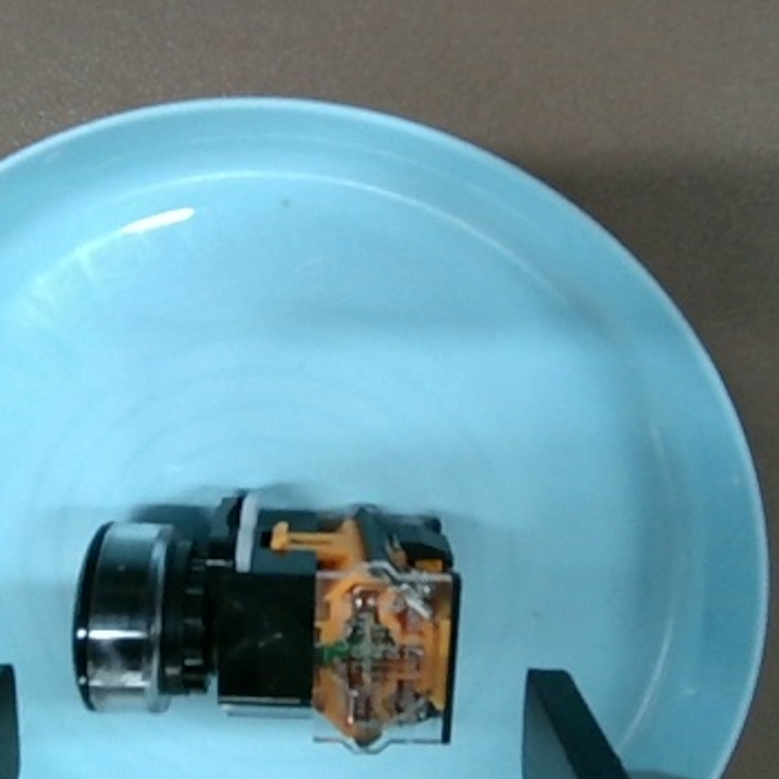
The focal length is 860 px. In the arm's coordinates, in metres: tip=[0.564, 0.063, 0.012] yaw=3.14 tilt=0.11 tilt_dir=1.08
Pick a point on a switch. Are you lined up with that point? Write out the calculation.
Switch: pixel (274, 633)
Where the gripper would land: (270, 716)
Offset right in the picture ~ 0.003 m
Offset up in the picture ~ 0.022 m
Picture right, in the arm's axes = (cos(yaw), sin(yaw)) = (cos(3.14), sin(3.14)) = (-1.000, 0.002)
Picture up, in the arm's axes = (-sin(yaw), cos(yaw)) = (-0.002, -1.000)
Move = offset right * picture right + offset up * picture up = 0.003 * (-1.000, 0.002) + 0.022 * (-0.002, -1.000) = (-0.003, -0.022) m
Goal = tip + move = (0.564, 0.063) + (-0.003, -0.022) = (0.561, 0.041) m
Distance to move = sqrt((-0.003)**2 + (-0.022)**2) = 0.022 m
Lined up (within 0.02 m)? 0.022 >= 0.02, so no
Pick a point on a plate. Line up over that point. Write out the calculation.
Plate: pixel (274, 274)
Where the gripper would land: (270, 716)
Offset right in the picture ~ 0.002 m
Offset up in the picture ~ 0.083 m
Picture right, in the arm's axes = (cos(yaw), sin(yaw)) = (cos(3.14), sin(3.14)) = (-1.000, 0.002)
Picture up, in the arm's axes = (-sin(yaw), cos(yaw)) = (-0.002, -1.000)
Move = offset right * picture right + offset up * picture up = 0.002 * (-1.000, 0.002) + 0.083 * (-0.002, -1.000) = (-0.002, -0.083) m
Goal = tip + move = (0.564, 0.063) + (-0.002, -0.083) = (0.562, -0.020) m
Distance to move = sqrt((-0.002)**2 + (-0.083)**2) = 0.083 m
Lined up to begin with (within 0.02 m)? 0.083 >= 0.02, so no
